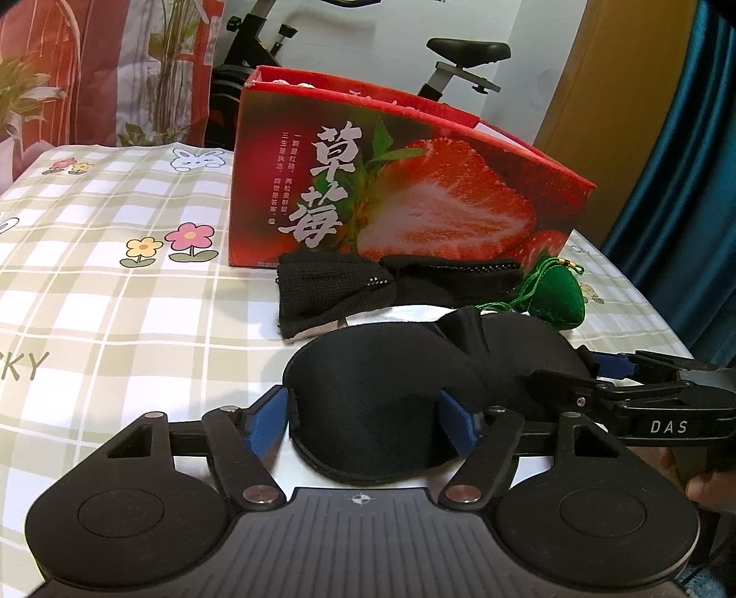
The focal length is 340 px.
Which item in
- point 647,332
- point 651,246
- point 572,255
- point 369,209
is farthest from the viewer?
point 651,246

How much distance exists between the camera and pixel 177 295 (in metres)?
0.199

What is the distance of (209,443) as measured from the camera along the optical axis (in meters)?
0.079

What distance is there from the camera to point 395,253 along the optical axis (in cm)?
25.8

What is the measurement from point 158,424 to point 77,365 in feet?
0.371

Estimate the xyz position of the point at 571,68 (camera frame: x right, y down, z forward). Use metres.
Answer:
(0.474, -0.551, 0.523)

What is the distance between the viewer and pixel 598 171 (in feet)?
2.117

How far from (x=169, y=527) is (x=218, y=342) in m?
0.147

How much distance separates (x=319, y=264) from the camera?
213 millimetres

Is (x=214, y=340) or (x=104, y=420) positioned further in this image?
(x=214, y=340)

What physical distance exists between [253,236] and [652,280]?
0.942m

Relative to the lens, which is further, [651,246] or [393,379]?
[651,246]

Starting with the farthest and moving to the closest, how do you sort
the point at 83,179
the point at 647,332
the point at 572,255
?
the point at 572,255
the point at 647,332
the point at 83,179

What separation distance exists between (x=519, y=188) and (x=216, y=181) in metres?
0.300

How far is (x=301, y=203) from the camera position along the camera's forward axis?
0.211 metres

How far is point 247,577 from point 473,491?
4.6 cm

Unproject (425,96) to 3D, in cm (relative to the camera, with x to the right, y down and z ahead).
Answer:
(18.4, -63.1, 85.7)

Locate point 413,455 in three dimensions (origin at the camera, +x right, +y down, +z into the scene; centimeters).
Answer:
(2.2, 6.2, 13.7)

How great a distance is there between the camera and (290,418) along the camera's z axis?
143 mm

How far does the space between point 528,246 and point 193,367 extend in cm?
28.4

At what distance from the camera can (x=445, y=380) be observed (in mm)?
161

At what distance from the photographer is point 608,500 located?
0.156 feet

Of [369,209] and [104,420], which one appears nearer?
[104,420]
